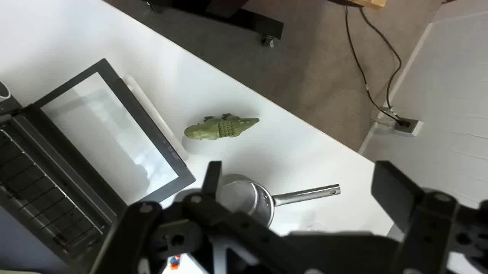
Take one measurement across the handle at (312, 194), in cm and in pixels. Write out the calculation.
Real size ≈ 15.2 cm
Opposite edges: (274, 201), (340, 189)
Size in pixels = √((340 − 274)² + (201 − 189)²) = 67 px
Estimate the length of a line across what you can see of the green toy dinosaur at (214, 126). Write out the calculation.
Real size ≈ 16.0 cm
Opposite edges: (184, 131), (258, 121)
Size in pixels = √((258 − 184)² + (131 − 121)²) = 75 px
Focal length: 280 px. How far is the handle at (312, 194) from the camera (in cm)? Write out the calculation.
Depth = focal length × real size / size in pixels = 280 × 15.2 / 67 = 63.5 cm
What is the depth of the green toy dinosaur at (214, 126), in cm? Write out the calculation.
Depth = focal length × real size / size in pixels = 280 × 16.0 / 75 = 59.7 cm
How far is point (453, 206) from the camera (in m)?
0.110
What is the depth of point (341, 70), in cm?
146.0
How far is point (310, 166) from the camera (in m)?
0.708
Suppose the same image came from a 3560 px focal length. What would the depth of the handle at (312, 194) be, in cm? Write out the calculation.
Depth = focal length × real size / size in pixels = 3560 × 15.2 / 67 = 807.6 cm
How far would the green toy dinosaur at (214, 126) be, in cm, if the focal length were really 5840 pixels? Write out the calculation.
Depth = focal length × real size / size in pixels = 5840 × 16.0 / 75 = 1245.9 cm
